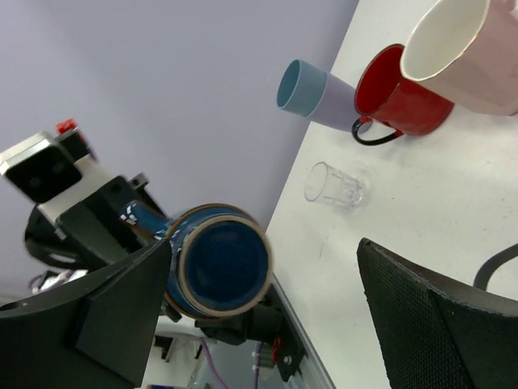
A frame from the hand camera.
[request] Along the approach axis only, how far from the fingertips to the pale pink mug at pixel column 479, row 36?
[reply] 0.158 m
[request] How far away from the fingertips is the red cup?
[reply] 0.309 m
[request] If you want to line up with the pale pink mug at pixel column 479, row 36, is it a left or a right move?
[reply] Right
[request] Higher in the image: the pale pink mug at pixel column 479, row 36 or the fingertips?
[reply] The pale pink mug at pixel column 479, row 36
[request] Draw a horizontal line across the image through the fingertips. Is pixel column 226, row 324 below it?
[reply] Yes
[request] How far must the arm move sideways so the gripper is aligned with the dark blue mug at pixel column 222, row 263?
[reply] 0.020 m to the left
